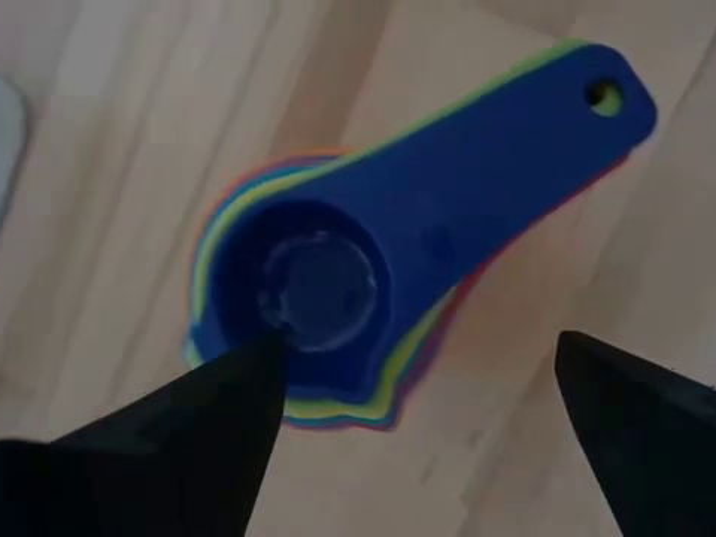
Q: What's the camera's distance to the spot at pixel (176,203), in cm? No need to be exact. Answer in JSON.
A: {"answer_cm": 22}
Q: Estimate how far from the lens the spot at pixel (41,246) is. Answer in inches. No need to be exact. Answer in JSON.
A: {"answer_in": 10}
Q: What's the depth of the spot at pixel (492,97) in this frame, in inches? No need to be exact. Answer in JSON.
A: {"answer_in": 5}
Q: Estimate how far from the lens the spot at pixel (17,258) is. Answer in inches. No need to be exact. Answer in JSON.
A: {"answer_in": 10}
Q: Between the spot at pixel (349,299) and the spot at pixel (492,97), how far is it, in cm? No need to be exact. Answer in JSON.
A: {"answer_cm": 6}
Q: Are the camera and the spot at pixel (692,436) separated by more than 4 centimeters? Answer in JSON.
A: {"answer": true}
